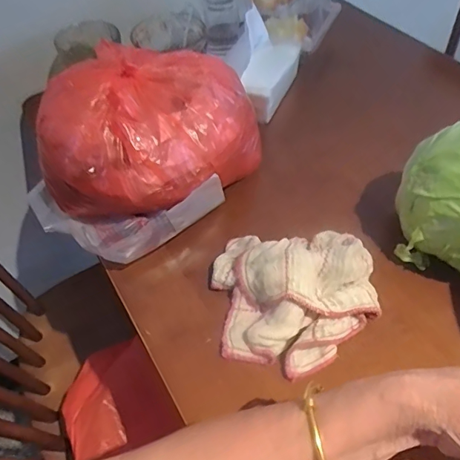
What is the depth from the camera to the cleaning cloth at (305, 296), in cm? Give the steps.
Edge pixels: (211, 287), (374, 287)
Physical size across the line of sight ≈ 14.9 cm
Size in pixels = 374 - 211 = 163 px
Focal length ≈ 440 px
Distance from the camera = focal length · physical size / size in pixels = 440 · 14.9 / 163 = 40.2 cm
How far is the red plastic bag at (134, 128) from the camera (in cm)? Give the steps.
Edge pixels: (35, 131), (260, 133)
Physical size across the line of sight ≈ 24.1 cm
Size in pixels = √((260 - 35)² + (133 - 131)²) = 225 px
Distance from the camera = focal length · physical size / size in pixels = 440 · 24.1 / 225 = 47.1 cm
